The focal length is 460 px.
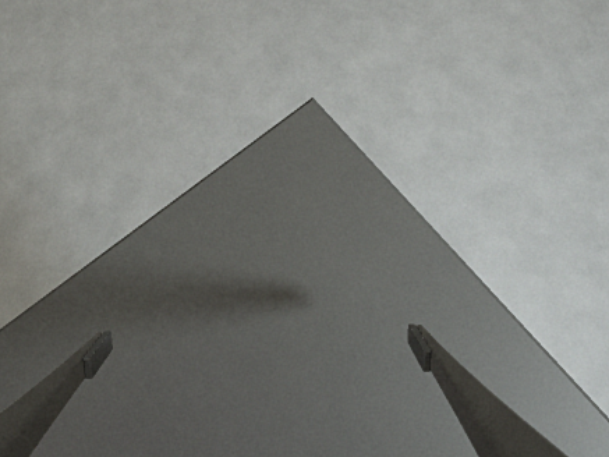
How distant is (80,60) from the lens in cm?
103.6

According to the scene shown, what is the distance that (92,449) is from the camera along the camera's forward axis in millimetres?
193

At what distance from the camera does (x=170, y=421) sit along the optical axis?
0.19 meters

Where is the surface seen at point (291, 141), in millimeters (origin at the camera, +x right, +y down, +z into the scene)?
(-7, -42, 220)

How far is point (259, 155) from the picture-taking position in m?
0.22

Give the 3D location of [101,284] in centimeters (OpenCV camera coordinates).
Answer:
(-9.2, 2.5, 20.7)

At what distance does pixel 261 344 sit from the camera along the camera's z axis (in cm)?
20.0

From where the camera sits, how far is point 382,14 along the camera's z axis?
1.04 meters

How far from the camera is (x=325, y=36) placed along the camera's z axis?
1.03 metres

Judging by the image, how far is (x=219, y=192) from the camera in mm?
215

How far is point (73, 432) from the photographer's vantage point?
7.64 inches

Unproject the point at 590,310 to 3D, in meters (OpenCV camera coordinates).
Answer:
(0.517, 0.145, 0.893)
